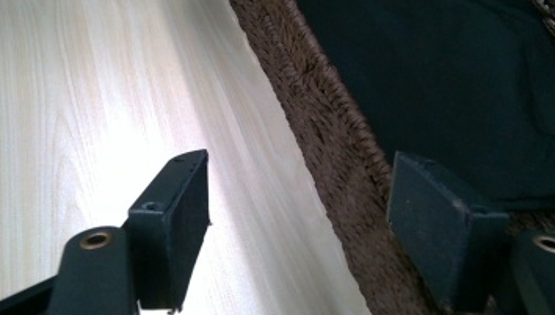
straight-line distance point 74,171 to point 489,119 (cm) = 30.2
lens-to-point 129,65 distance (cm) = 30.5
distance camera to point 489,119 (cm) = 22.5
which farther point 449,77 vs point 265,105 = point 265,105
